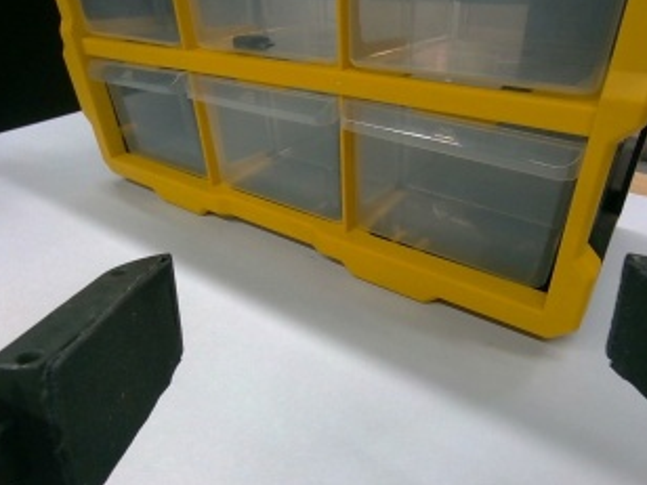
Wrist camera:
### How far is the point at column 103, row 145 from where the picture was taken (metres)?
around 0.404 meters

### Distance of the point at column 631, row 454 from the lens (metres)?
around 0.172 meters

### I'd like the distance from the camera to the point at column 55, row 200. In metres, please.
around 0.396 meters

